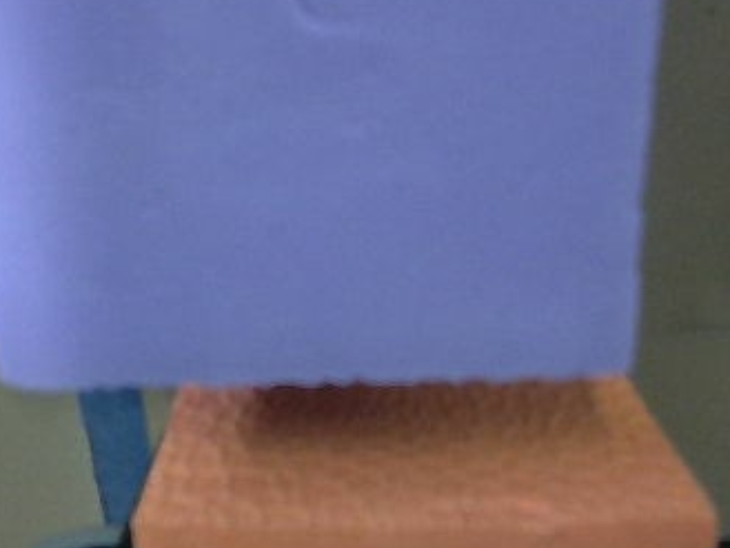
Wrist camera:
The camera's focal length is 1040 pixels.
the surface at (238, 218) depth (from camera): 9 cm
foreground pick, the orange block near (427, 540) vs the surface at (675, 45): The orange block near (427, 540)
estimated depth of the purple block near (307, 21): 8 cm
